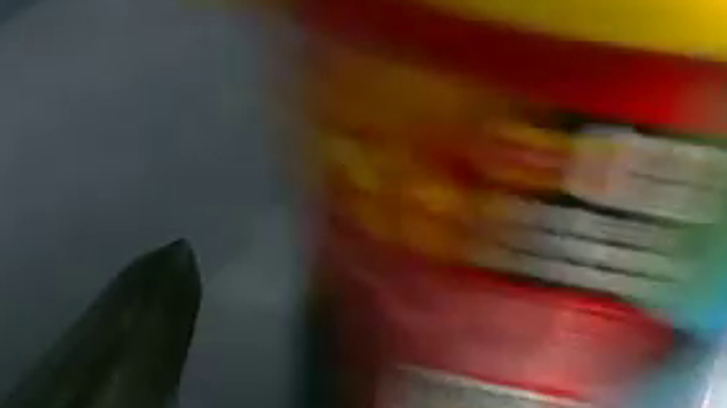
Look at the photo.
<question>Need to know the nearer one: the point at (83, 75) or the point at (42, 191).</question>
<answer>The point at (42, 191).</answer>
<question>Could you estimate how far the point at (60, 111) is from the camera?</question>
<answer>Approximately 329 millimeters.</answer>
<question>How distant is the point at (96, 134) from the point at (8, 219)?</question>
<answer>Approximately 48 millimeters.</answer>
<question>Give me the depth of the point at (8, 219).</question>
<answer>Approximately 287 millimeters.</answer>
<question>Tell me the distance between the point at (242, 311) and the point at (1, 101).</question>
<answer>Approximately 135 millimeters.</answer>
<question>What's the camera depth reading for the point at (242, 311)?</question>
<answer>Approximately 263 millimeters.</answer>
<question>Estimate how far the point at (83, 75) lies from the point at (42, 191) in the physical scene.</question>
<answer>Approximately 65 millimeters.</answer>
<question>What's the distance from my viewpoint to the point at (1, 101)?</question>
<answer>Approximately 331 millimeters.</answer>
